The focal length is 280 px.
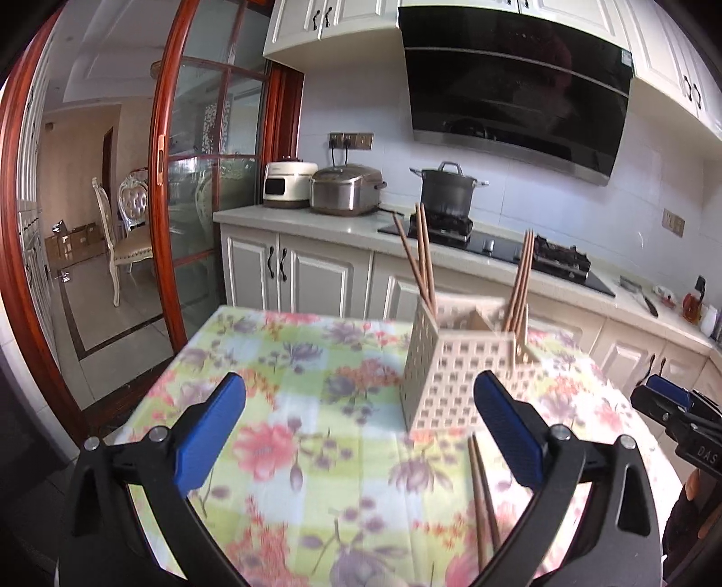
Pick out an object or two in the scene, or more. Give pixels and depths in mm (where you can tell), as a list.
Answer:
- wood-framed glass sliding door [212,181]
- white perforated utensil holder [456,375]: 253 mm
- lidded pot [447,185]: 853 mm
- kitchen counter [280,217]: 1018 mm
- floral tablecloth [293,361]: 402 mm

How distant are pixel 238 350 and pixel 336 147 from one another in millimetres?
1290

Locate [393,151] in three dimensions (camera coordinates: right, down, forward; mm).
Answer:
(166, -711, 1224)

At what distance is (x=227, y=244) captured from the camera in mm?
1139

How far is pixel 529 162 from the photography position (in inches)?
37.64

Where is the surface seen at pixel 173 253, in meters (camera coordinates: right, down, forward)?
(-0.885, -0.208, 1.105)

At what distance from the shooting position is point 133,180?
2.132 m

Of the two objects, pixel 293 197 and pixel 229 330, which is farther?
pixel 293 197

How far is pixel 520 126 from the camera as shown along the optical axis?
0.804m

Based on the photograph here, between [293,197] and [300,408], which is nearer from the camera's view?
[300,408]

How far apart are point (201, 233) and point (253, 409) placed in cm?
123.8

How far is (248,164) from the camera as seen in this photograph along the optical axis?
1.368m

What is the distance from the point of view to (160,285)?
3.425ft

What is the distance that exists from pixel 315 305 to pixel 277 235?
298 millimetres

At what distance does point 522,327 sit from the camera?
0.303 m

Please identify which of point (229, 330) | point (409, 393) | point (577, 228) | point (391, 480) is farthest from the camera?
point (577, 228)

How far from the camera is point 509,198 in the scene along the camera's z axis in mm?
1060

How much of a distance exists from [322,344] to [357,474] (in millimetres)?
239
